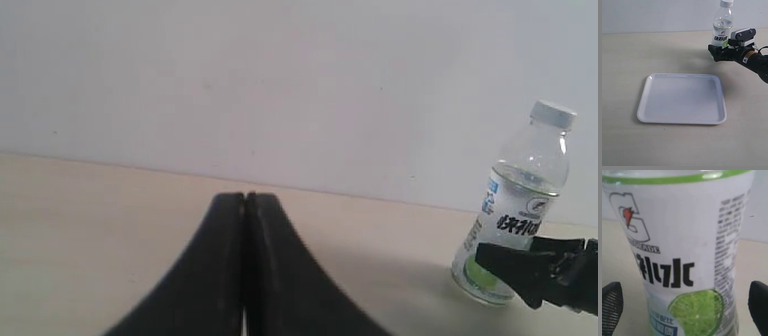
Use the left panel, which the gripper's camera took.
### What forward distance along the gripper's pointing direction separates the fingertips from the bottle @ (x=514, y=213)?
12 inches

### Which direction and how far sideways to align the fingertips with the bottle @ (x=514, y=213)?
9 inches right

